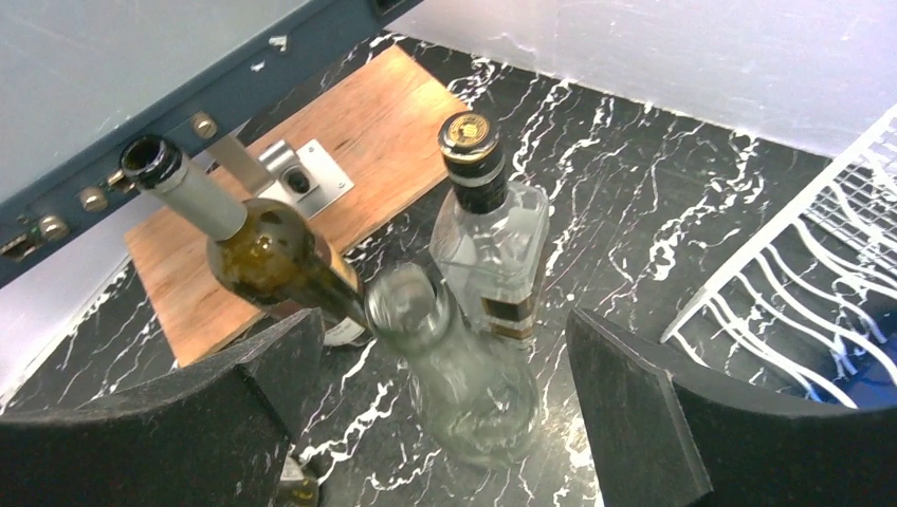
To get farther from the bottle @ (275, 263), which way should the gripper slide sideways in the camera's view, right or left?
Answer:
right
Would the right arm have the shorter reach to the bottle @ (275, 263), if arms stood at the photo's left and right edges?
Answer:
no
